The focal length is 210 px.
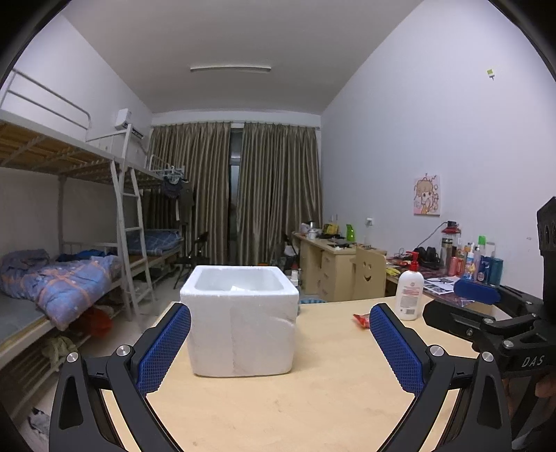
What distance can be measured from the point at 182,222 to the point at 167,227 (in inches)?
18.41

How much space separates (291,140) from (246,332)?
12.831 ft

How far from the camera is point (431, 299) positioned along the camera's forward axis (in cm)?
64.2

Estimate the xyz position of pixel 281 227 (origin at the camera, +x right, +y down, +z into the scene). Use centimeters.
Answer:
(2.7, -25.7, 376.0)

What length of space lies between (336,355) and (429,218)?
1.427 m

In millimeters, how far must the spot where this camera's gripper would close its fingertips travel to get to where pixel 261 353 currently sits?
233

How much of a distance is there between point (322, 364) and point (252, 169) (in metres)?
3.625

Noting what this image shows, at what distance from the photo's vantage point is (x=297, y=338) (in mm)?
457

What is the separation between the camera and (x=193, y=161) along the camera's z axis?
3.433 metres

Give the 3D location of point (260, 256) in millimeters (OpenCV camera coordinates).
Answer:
(-344, 248, 3738)

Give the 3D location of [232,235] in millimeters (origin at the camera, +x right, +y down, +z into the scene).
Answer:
(-874, -110, 3884)

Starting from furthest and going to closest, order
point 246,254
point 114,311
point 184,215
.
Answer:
1. point 246,254
2. point 184,215
3. point 114,311

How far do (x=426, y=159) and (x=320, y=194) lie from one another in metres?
2.552

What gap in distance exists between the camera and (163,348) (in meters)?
0.075

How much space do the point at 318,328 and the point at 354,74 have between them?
126.90 inches

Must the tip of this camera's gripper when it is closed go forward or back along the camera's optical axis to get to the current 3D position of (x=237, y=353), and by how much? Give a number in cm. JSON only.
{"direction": "forward", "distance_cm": 17.1}

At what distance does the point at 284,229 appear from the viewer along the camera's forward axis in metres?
3.792

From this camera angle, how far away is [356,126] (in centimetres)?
238.6

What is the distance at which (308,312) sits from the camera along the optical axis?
23.35 inches

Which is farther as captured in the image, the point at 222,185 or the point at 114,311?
the point at 222,185

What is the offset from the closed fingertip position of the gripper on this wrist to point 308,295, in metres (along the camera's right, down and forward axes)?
(0.375, 0.660, 2.565)

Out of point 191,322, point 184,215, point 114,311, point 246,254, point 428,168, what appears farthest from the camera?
point 246,254

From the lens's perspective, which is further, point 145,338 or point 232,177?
point 232,177

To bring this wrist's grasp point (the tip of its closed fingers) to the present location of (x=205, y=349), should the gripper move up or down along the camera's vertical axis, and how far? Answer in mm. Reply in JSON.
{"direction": "down", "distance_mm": 132}

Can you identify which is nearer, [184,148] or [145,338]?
[145,338]

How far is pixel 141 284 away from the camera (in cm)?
189.7

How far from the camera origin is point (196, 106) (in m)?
3.236
